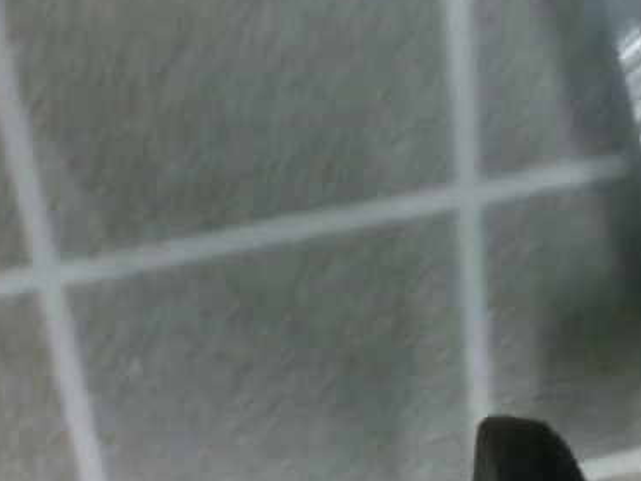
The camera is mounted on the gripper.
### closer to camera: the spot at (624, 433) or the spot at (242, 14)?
the spot at (242, 14)

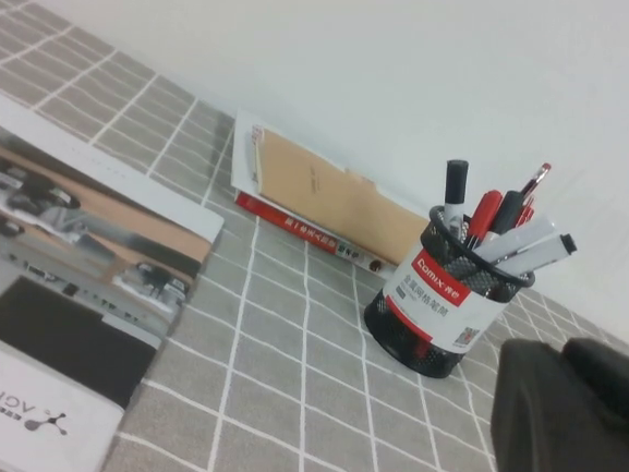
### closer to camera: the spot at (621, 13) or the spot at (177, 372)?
the spot at (177, 372)

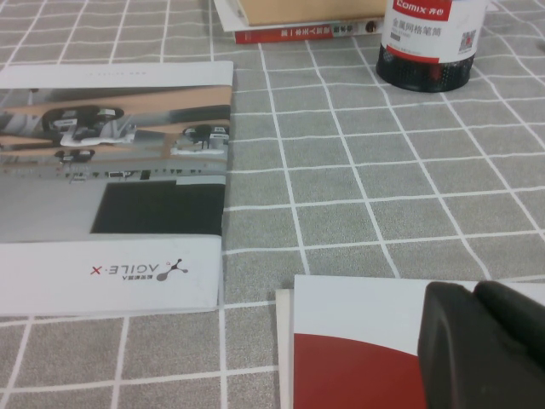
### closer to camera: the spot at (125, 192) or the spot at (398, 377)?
the spot at (398, 377)

